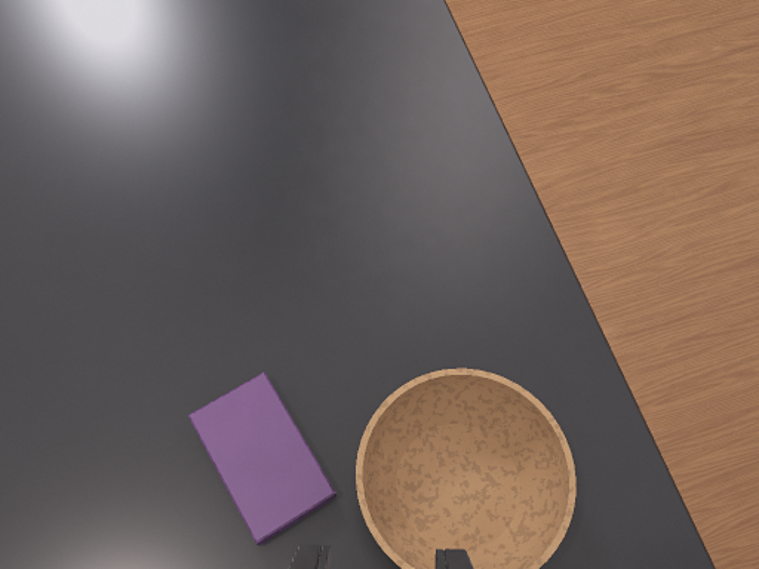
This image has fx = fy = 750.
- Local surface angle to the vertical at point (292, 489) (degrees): 90 deg
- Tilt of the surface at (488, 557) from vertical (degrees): 42 deg
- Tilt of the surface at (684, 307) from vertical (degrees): 90 deg
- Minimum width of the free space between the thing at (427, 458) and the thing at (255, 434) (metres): 0.016 m
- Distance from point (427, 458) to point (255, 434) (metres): 0.073 m
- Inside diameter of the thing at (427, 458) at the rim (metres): 0.080 m
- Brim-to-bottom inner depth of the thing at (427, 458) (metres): 0.026 m
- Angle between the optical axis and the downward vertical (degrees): 24 deg
